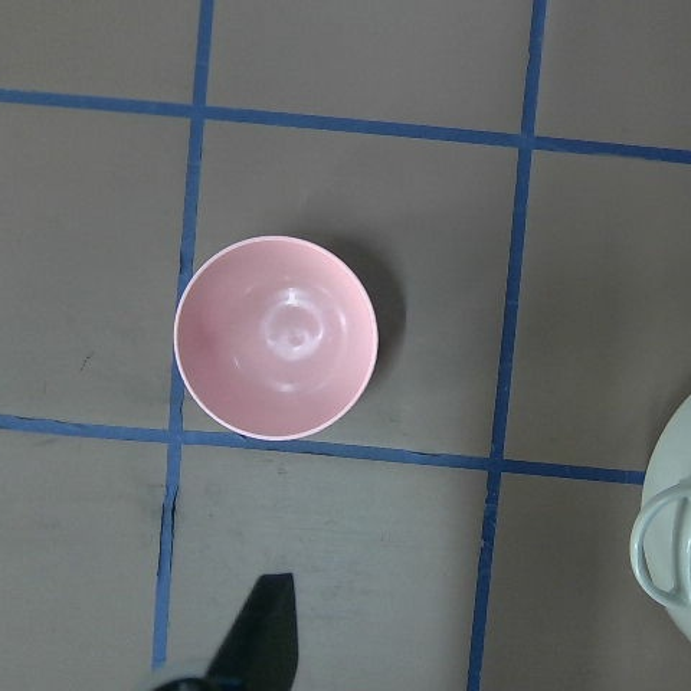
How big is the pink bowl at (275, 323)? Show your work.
Physical size ≈ 13.4 cm
Opposite edges: (275, 236), (275, 439)
Size in pixels = 439 - 236 = 203 px
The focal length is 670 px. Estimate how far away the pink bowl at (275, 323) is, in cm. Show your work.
Distance = focal length * physical size / size in pixels = 670 * 13.4 / 203 = 44.2 cm
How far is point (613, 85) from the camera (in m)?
0.479
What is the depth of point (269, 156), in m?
0.484
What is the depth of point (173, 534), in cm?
50.0
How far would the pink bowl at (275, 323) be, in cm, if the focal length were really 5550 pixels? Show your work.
Distance = focal length * physical size / size in pixels = 5550 * 13.4 / 203 = 366.4 cm
